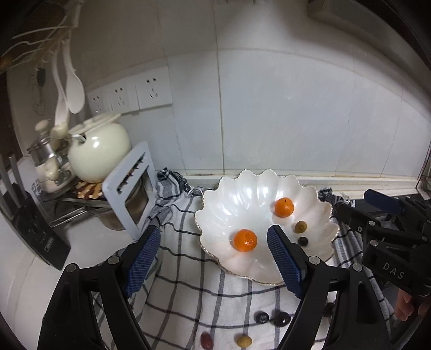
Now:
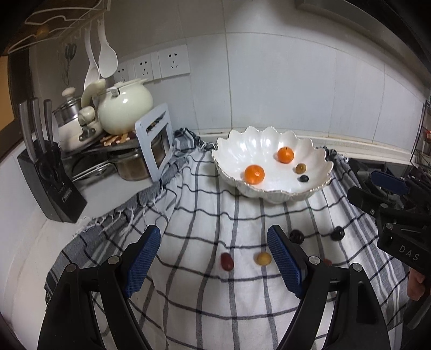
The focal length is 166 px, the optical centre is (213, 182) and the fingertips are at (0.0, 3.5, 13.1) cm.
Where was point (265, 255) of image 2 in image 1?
[246, 339]
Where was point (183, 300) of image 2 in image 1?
out of view
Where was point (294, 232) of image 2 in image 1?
[280, 314]
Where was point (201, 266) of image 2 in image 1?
[182, 342]
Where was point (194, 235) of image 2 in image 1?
[174, 310]
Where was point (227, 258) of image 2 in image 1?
[207, 338]
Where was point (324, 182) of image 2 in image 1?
[325, 248]
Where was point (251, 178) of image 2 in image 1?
[240, 247]
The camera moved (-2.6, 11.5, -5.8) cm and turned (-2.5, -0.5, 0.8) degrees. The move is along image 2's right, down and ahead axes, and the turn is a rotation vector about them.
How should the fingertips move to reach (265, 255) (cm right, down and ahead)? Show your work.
In image 1: (246, 339)
Lens distortion: too large to triangulate
Estimated depth ≈ 22.3 cm
Right of the camera ≈ 7.7 cm
Down from the camera ≈ 11.0 cm
From the fingertips = (right, down, depth) − fingertips = (7.7, 11.0, 22.3) − (0.0, 3.5, 13.1) = (7.7, 7.5, 9.2) cm
Is that point where the fingertips would close? no
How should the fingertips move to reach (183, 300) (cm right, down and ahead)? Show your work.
In image 1: out of view, so can't triangulate
Estimated depth ≈ 19.3 cm
Right of the camera ≈ -4.3 cm
Down from the camera ≈ 17.1 cm
From the fingertips = (right, down, depth) − fingertips = (-4.3, 17.1, 19.3) − (0.0, 3.5, 13.1) = (-4.3, 13.6, 6.2) cm
Is that point where the fingertips would close? no
